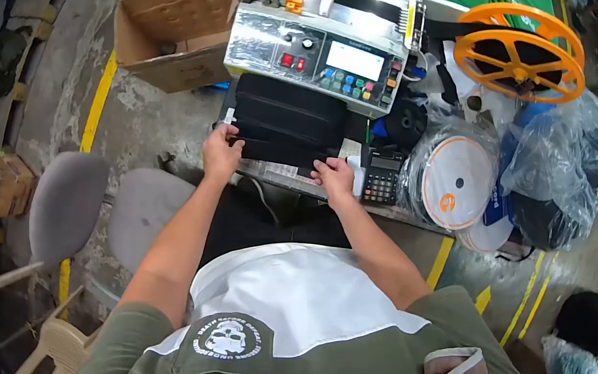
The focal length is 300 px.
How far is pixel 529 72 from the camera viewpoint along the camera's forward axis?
509 mm

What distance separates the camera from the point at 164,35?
950 millimetres

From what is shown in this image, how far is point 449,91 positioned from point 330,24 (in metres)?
0.444

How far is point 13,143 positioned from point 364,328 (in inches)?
92.99

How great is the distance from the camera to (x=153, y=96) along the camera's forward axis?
140.9 centimetres

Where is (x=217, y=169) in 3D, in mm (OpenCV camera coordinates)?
(-163, -34, 578)

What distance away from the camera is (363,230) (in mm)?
548

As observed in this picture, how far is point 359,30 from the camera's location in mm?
588

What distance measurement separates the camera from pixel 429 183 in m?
0.713

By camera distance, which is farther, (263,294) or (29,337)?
(29,337)

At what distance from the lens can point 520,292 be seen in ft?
5.236

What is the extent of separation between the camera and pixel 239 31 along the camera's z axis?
1.952 feet

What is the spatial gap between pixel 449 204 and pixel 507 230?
37.3cm

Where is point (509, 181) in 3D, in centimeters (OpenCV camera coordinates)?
(57.7, -0.2, 66.1)

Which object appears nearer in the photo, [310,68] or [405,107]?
[310,68]

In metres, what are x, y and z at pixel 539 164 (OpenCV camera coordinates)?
(0.623, -0.041, 0.575)

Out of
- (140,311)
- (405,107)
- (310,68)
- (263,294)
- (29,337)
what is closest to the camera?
(140,311)

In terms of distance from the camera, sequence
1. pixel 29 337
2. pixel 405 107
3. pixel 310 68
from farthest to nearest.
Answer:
pixel 29 337 → pixel 405 107 → pixel 310 68

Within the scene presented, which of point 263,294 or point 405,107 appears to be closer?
point 263,294

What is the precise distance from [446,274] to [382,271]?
1382 mm

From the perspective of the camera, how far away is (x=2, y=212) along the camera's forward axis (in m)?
1.111

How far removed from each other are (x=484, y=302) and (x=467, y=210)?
1344mm

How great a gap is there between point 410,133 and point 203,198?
1.755 feet
